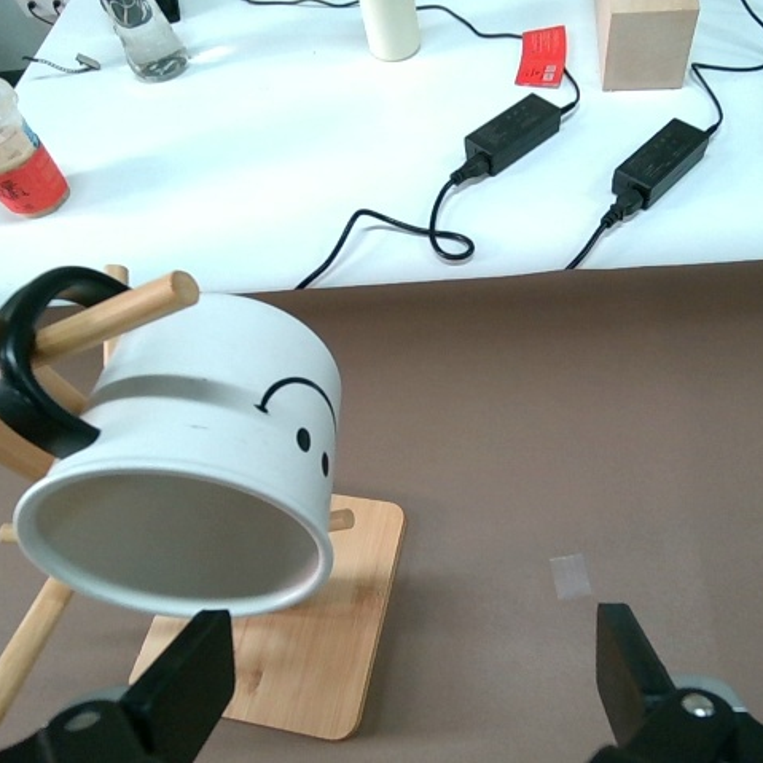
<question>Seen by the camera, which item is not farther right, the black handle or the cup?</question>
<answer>The black handle.</answer>
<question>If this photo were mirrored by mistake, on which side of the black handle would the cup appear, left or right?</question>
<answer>Left.</answer>
